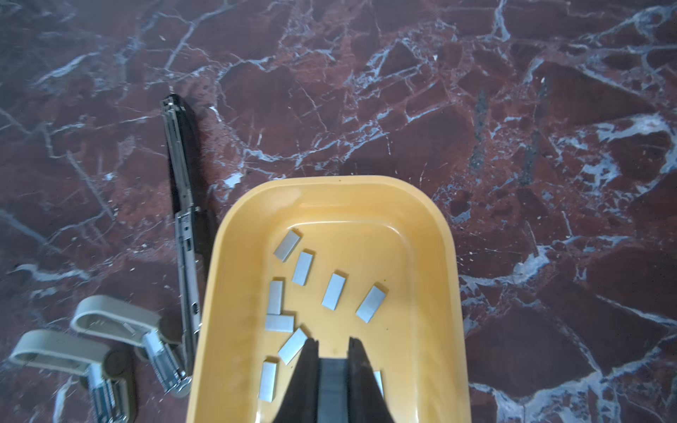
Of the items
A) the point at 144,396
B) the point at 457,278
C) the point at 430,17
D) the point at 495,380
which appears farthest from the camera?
the point at 430,17

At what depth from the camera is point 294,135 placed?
0.265 m

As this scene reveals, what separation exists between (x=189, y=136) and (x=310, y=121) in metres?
0.137

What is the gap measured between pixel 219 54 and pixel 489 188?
1.163 ft

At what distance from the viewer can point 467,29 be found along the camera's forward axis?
10.16 inches

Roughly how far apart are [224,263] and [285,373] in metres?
0.104

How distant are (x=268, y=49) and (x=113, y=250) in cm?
28.9

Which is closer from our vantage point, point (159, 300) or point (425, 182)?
point (425, 182)

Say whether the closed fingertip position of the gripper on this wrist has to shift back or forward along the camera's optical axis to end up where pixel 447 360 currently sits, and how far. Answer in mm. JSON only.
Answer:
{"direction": "forward", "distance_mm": 48}

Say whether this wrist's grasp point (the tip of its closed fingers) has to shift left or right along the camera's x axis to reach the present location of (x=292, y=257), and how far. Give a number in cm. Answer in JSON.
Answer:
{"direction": "left", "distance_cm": 3.4}

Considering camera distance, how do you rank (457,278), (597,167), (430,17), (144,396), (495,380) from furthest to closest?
(430,17) > (144,396) > (597,167) > (495,380) > (457,278)

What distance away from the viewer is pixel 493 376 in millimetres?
180

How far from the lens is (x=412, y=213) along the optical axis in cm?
18.0

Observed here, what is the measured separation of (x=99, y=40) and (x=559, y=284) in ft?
2.121

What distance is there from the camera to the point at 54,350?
0.621ft

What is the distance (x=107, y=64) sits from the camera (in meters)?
0.355

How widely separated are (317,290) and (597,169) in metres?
0.259

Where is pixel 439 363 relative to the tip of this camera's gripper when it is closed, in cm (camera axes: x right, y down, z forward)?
(7.3, 4.2, 6.3)

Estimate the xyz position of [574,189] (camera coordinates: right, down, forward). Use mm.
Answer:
(208, -19, 202)

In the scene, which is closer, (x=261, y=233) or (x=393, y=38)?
(x=261, y=233)

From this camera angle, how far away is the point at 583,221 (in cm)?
19.5

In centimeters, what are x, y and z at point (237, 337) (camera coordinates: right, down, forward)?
(-7.3, 9.2, 19.0)

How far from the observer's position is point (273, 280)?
0.736ft

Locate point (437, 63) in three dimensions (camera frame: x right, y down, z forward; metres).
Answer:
(0.115, -0.150, 0.255)

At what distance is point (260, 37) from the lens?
311 millimetres

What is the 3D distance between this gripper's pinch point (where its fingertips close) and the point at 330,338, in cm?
11.9

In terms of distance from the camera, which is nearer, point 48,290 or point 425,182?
point 425,182
